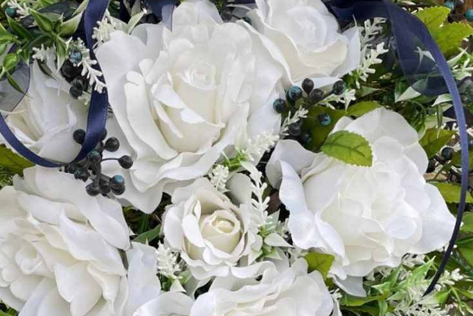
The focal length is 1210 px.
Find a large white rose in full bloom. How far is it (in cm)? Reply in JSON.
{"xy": [185, 96], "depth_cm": 67.1}
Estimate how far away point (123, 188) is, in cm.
67.8
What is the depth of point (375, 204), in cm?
68.6
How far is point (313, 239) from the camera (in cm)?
67.4
